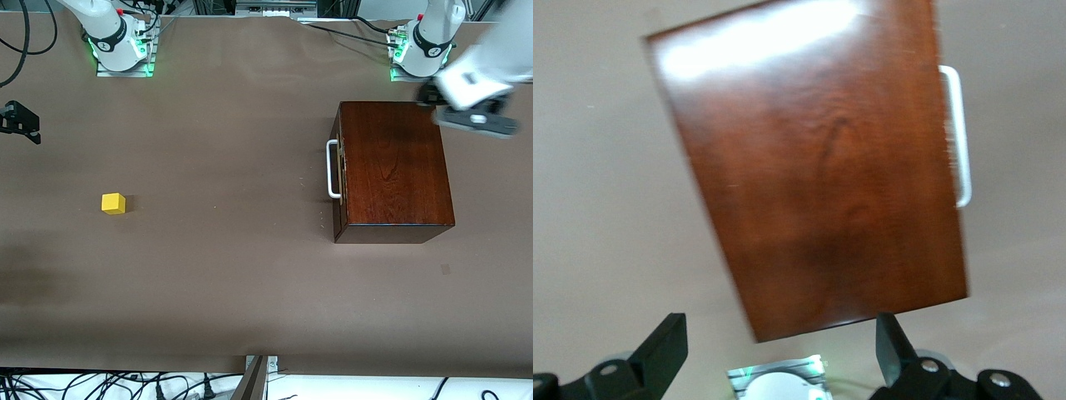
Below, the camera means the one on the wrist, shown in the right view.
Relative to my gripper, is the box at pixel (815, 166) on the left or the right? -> Right.
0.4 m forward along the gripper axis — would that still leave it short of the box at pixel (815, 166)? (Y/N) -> N.
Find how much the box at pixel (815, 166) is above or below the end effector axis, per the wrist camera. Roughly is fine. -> Up by 0.08 m.
